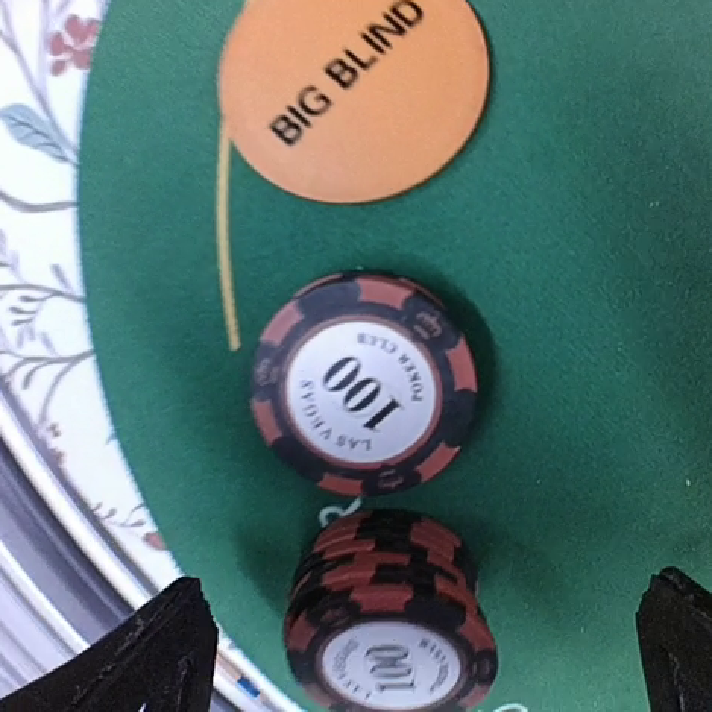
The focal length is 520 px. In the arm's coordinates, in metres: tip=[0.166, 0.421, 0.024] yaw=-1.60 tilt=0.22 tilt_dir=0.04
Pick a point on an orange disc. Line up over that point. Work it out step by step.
Orange disc: pixel (354, 82)
Going straight down, the gripper lands at: (426, 610)
Error right in the picture: about -0.011 m
Error up in the picture: about 0.099 m
Picture right, in the arm's axes = (cos(yaw), sin(yaw)) = (cos(-1.60), sin(-1.60)) = (-0.029, -1.000)
Picture up, in the arm's axes = (-sin(yaw), cos(yaw)) = (1.000, -0.029)
Move = error right * picture right + error up * picture up = -0.011 * (-0.029, -1.000) + 0.099 * (1.000, -0.029) = (0.099, 0.008) m
Goal = tip + move = (0.166, 0.421) + (0.099, 0.008) = (0.265, 0.429) m
Length of the move = sqrt(0.099^2 + 0.008^2) = 0.099 m
Lined up already (within 0.02 m)? 0.099 >= 0.02, so no
